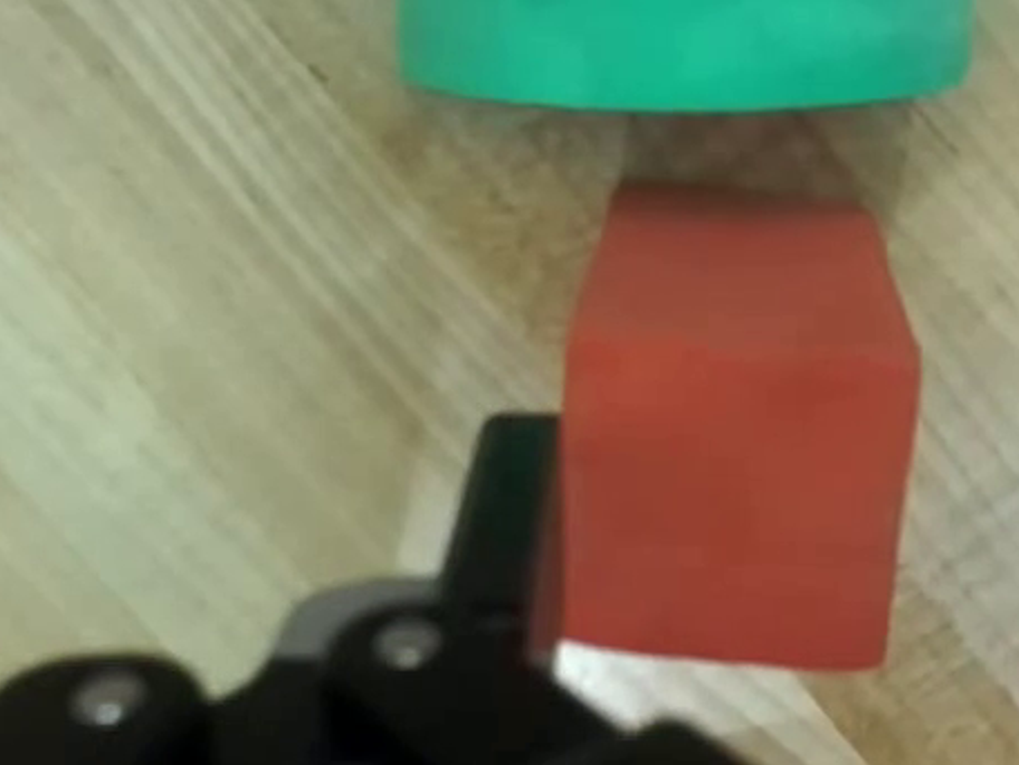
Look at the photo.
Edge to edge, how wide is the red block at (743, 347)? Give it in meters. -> Approximately 0.036 m
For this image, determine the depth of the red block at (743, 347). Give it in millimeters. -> Approximately 168 mm
